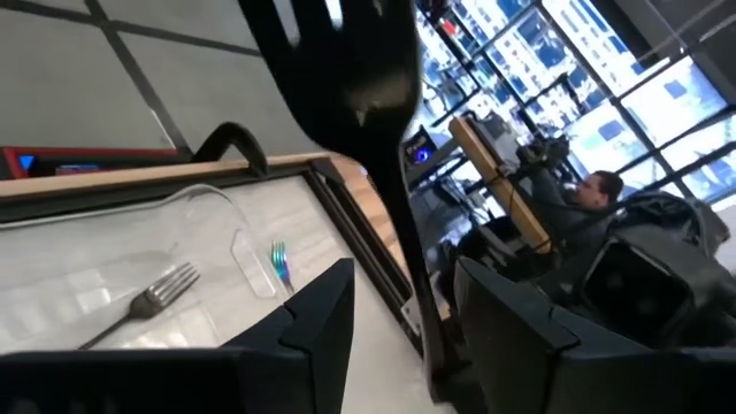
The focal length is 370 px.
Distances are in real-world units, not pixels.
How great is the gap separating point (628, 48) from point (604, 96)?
36.0cm

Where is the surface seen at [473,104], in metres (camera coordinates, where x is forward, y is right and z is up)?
(3.214, 0.882, 0.923)

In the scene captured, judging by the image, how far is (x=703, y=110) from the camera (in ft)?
8.692

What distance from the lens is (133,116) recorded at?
4.668ft

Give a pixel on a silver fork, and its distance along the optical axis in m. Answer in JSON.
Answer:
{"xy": [151, 305], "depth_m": 0.369}

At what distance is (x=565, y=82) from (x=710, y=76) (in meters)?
0.914

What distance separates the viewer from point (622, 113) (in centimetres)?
283.6

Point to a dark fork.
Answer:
(344, 69)

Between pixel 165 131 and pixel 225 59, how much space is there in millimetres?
809

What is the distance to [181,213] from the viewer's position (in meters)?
0.452

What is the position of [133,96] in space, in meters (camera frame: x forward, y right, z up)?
(1.477, -0.951, 0.460)

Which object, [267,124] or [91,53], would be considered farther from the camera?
[267,124]

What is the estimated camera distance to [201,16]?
7.047 feet

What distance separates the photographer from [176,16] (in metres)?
1.965

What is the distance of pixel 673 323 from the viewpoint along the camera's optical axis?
17.7 centimetres

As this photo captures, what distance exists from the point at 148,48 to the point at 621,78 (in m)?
3.142

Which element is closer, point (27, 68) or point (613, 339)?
point (613, 339)

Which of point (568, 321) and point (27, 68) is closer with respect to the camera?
point (568, 321)

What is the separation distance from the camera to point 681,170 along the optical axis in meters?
2.746
